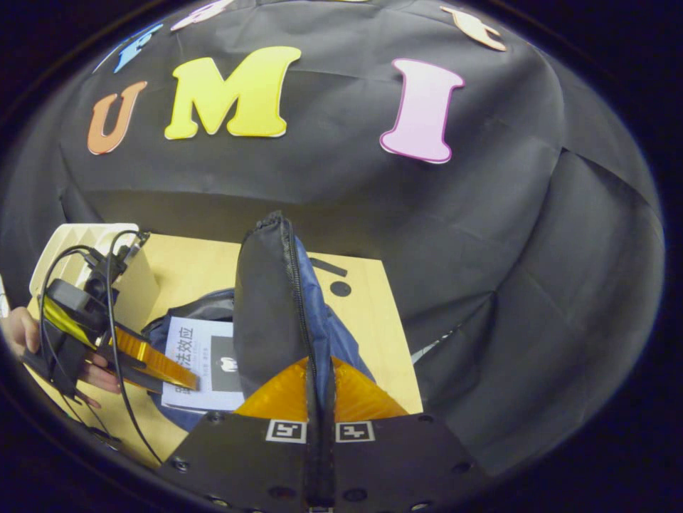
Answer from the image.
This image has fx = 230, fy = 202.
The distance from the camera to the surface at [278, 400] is 8.4 centimeters.
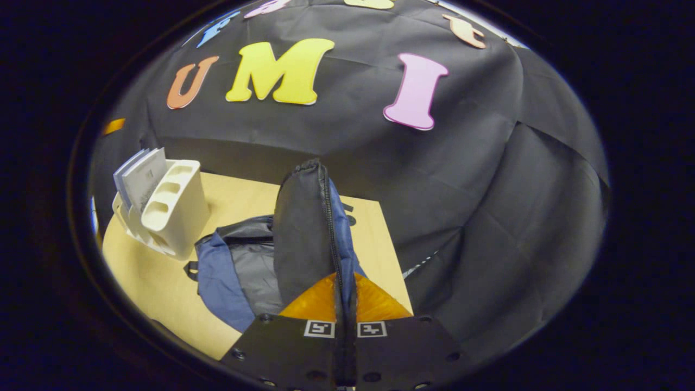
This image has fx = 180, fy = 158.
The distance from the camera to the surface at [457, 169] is 57.3 centimeters.
